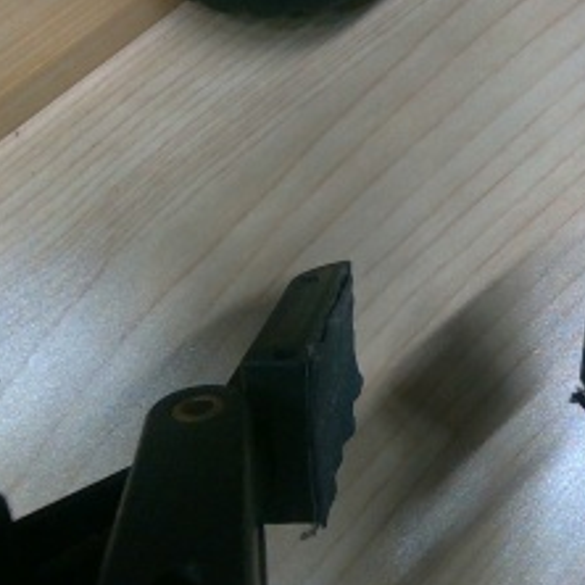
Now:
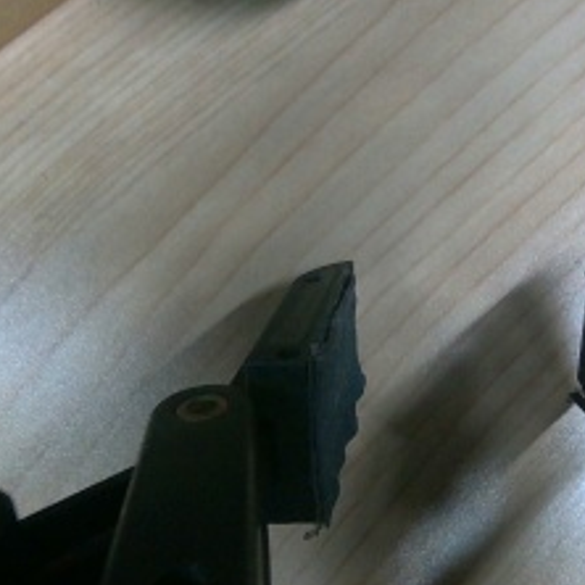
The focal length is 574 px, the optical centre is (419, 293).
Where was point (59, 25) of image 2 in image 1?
[130, 57]
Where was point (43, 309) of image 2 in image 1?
[113, 305]
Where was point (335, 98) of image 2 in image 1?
[371, 122]
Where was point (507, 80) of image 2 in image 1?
[522, 107]
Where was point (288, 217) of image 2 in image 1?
[329, 226]
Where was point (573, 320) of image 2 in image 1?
[580, 319]
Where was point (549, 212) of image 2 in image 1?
[559, 223]
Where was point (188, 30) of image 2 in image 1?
[242, 62]
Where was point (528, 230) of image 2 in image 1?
[540, 239]
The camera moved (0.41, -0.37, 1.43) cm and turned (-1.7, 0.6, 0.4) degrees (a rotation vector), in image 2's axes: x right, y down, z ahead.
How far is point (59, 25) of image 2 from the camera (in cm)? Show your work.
Same point in image 1: (130, 57)
Lens distortion: small
Without the rotation = (130, 57) rotated by (1.7, -0.6, -0.4) degrees = (117, 38)
Parallax in x = 117 - 59 = 58 px
Pixels from centre = 117 - 419 = -302 px
Depth = (focal length * move right - pixels from centre * move ahead) / parallax = (574 * 0.41 - (-302) * 1.43) / 58 = (235.34 - (-431.86)) / 58 = 667.2 / 58 = 11.5 cm
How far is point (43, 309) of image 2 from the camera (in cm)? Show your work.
Same point in image 1: (113, 305)
Lens distortion: small
Without the rotation = (113, 305) rotated by (1.7, -0.6, -0.4) degrees = (105, 290)
Parallax in x = 105 - 43 = 62 px
Pixels from centre = 105 - 419 = -314 px
Depth = (focal length * move right - pixels from centre * move ahead) / parallax = (574 * 0.41 - (-314) * 1.43) / 62 = (235.34 - (-449.02)) / 62 = 684.36 / 62 = 11.0 cm
